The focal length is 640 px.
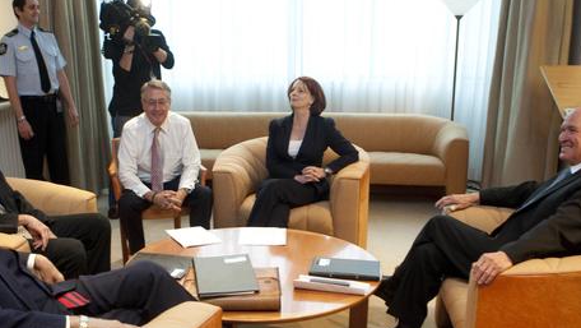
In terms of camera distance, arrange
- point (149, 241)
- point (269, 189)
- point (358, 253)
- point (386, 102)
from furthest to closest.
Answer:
point (386, 102), point (149, 241), point (269, 189), point (358, 253)

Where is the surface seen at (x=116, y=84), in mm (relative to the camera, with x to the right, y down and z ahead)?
(-1238, -563, 4538)

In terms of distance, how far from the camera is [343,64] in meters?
5.40

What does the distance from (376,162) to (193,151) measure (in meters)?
1.66

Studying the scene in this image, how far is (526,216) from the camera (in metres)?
2.63

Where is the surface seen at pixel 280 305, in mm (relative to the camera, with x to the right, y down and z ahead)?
(-34, 503, 2277)

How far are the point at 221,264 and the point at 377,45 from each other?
330 cm

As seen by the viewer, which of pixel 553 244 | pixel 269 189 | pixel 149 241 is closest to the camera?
pixel 553 244

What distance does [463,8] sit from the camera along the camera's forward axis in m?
4.74

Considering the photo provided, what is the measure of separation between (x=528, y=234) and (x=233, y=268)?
106cm

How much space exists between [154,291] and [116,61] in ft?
9.03

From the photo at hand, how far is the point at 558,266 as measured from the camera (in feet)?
6.77

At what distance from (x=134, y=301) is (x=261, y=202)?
143 cm

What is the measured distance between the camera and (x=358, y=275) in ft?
8.24

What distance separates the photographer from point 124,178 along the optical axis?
3.50 meters

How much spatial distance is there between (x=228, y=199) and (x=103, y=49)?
1.70m

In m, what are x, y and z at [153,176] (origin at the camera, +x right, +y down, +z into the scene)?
(-0.77, 0.07, 3.58)

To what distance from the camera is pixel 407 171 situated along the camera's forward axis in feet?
15.6

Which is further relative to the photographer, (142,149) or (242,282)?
(142,149)

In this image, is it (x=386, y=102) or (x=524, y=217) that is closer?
(x=524, y=217)

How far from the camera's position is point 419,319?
108 inches

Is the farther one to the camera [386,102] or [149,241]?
[386,102]

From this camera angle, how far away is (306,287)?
2433 millimetres
